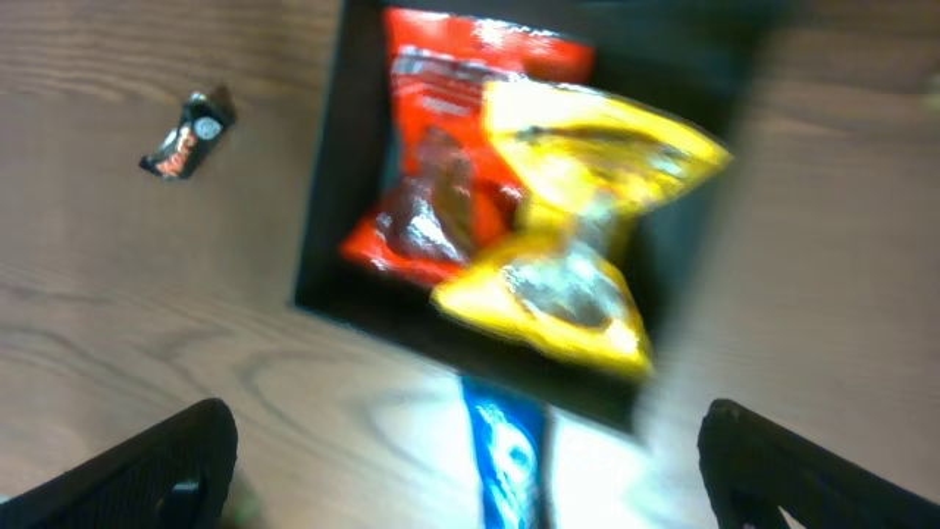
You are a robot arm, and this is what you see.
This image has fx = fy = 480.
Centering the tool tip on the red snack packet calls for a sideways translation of 14 millimeters to the left.
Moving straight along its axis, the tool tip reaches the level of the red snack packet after 181 millimeters.
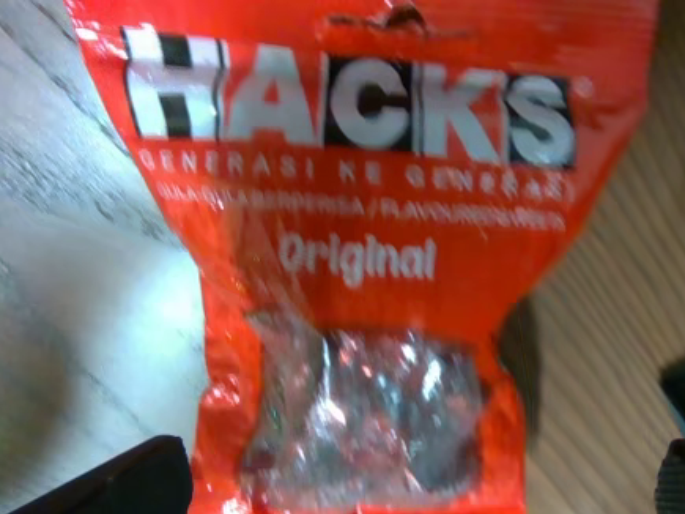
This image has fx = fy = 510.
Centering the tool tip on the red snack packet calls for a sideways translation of 7 millimeters to the left.
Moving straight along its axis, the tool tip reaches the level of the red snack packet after 27 millimeters.
